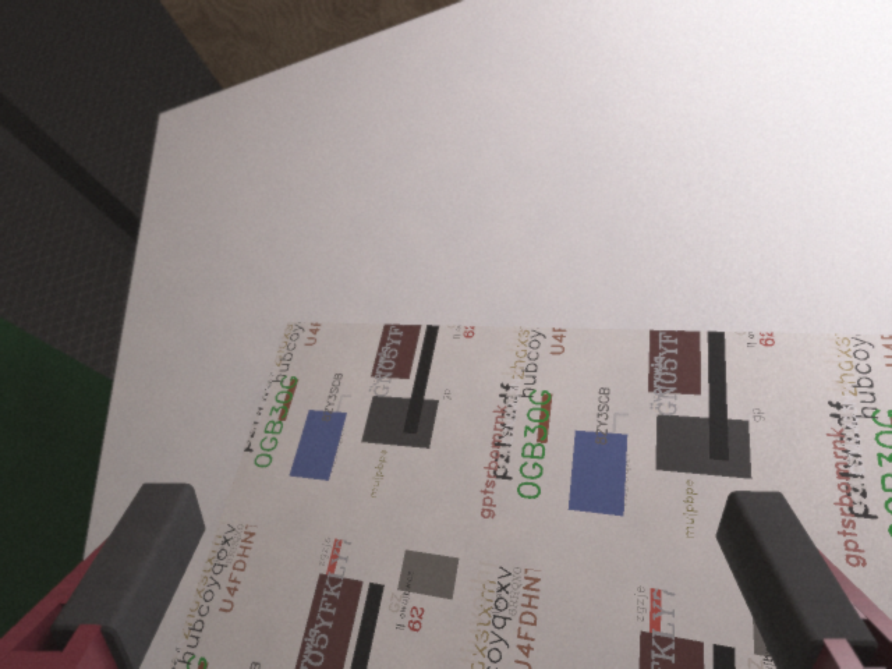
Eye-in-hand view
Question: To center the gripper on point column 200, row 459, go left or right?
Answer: Left.

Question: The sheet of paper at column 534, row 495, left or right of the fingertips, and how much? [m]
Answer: 0.029 m to the right.

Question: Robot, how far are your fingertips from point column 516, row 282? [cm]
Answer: ~17.2 cm.

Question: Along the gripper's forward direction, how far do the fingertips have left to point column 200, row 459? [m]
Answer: ~0.125 m.

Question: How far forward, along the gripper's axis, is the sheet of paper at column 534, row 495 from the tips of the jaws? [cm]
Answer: ~8.2 cm.

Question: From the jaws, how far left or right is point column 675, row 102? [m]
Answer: 0.108 m to the right.

